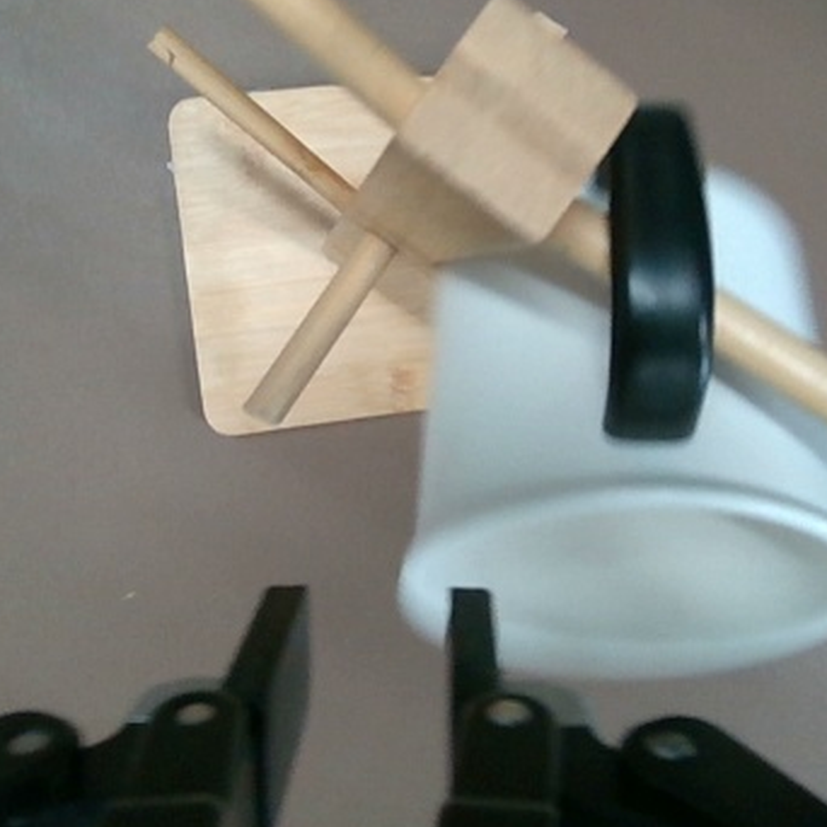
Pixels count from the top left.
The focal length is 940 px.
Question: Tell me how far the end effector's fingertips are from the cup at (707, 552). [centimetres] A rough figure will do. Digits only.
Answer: 7

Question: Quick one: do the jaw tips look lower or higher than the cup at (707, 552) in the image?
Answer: lower

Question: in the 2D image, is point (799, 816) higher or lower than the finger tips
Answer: lower

